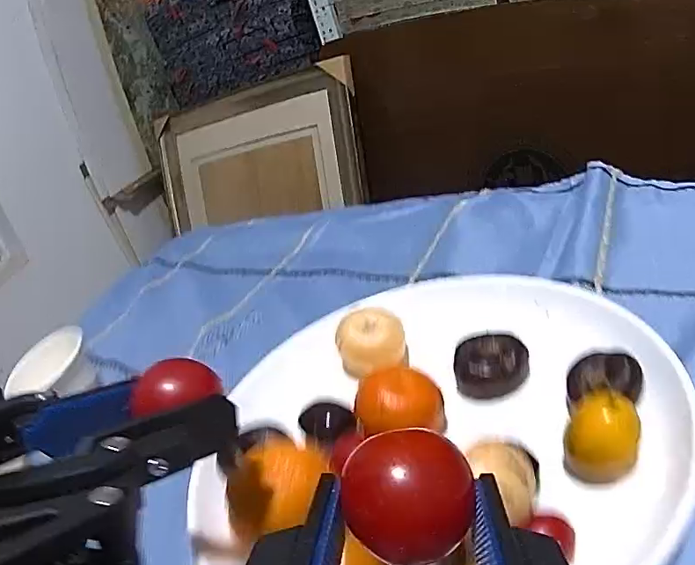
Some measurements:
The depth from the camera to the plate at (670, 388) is 0.219 m.
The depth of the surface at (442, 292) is 0.347 m.
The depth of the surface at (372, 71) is 1.213 m.
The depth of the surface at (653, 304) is 0.316 m.
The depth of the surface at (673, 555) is 0.177 m.
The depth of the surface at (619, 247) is 0.374 m.
